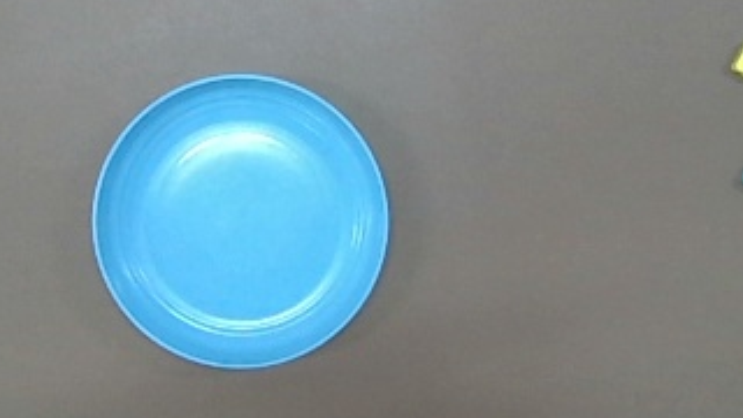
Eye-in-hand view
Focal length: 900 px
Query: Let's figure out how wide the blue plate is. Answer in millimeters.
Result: around 197 millimetres
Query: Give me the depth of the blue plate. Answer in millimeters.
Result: around 619 millimetres
